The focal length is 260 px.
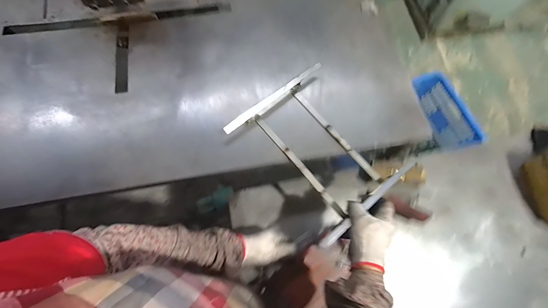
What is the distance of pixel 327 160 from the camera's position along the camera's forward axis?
64.7cm

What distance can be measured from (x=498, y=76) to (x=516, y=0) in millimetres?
420

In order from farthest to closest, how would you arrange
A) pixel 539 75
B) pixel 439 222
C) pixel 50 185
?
pixel 539 75
pixel 439 222
pixel 50 185

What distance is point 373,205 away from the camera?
1.453ft

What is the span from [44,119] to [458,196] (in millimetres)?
912

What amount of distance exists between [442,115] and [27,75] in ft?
5.130

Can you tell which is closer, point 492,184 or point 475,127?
point 492,184

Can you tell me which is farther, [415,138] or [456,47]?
[456,47]

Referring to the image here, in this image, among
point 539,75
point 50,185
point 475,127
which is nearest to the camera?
point 50,185

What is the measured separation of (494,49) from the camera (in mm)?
1697

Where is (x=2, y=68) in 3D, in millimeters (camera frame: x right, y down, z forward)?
(-561, -176, 529)

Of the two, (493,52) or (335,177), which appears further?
(493,52)

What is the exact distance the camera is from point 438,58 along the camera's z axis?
1644 millimetres

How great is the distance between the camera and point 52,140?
493mm

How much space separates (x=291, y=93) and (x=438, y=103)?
1.126 metres

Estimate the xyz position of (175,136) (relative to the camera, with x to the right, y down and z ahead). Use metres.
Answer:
(-0.194, -0.035, 0.505)

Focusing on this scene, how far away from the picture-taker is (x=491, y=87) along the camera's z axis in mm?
1594

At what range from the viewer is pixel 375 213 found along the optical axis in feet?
1.395

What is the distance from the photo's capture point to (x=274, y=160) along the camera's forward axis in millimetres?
488

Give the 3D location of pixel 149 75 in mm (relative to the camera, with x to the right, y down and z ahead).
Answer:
(-265, -167, 545)

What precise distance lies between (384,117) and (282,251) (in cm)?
33.7

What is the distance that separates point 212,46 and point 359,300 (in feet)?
1.806

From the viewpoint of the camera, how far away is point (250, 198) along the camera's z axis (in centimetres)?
59.8
